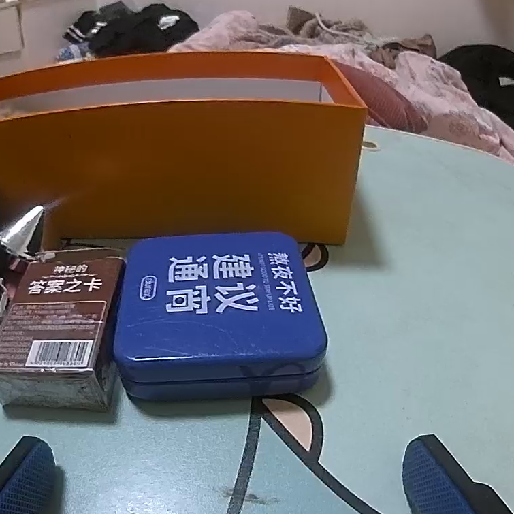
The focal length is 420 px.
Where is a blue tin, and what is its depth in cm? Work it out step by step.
Location: (218, 316)
Edge pixels: (117, 321), (319, 311)
Size in pixels = sqrt((319 - 117)^2 + (321 - 311)^2) = 202 px
True size ≈ 6.3 cm
Depth = focal length * true size / size in pixels = 420 * 6.3 / 202 = 13.1 cm
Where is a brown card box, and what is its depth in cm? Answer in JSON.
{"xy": [52, 356], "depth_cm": 11.9}
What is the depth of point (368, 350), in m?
0.145
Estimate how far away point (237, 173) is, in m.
0.164
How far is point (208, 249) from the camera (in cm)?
15.1
